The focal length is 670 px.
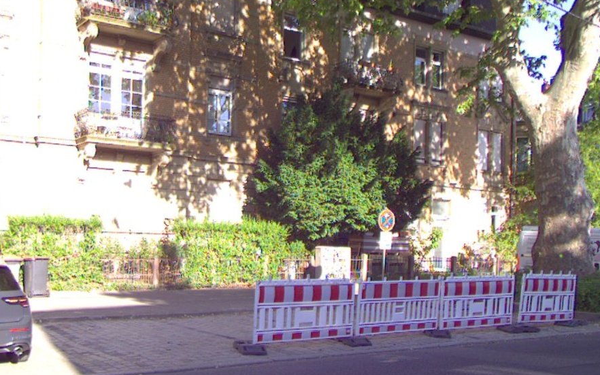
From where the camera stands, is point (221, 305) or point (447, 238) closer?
point (221, 305)

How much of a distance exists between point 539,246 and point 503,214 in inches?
732

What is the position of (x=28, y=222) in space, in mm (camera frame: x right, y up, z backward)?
(-7513, -879, -17690)

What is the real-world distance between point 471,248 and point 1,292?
93.2 feet

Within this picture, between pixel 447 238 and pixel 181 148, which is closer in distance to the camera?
pixel 181 148

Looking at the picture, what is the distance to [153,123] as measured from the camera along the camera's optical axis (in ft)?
78.3

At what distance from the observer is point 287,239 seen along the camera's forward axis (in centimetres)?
2811

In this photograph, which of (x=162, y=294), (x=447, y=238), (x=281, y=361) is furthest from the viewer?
(x=447, y=238)

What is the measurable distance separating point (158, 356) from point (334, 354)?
9.10ft

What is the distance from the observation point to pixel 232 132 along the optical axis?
26.6m

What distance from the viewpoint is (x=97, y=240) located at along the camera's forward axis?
1908 centimetres

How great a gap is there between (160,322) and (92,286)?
266 inches

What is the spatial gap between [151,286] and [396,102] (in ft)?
55.4

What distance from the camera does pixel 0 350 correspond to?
9.11 meters

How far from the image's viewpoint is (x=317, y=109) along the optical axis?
25.9 m

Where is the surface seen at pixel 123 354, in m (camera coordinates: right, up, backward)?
(-2.54, -2.31, -9.30)

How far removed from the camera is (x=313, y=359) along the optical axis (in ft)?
31.7

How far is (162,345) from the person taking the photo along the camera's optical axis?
1023 cm

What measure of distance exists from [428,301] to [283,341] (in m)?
3.33

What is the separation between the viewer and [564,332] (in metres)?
14.2

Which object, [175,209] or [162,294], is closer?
[162,294]

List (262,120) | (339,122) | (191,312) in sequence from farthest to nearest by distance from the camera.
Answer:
(262,120) > (339,122) > (191,312)

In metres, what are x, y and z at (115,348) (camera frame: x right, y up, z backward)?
(-2.78, -2.33, -9.71)
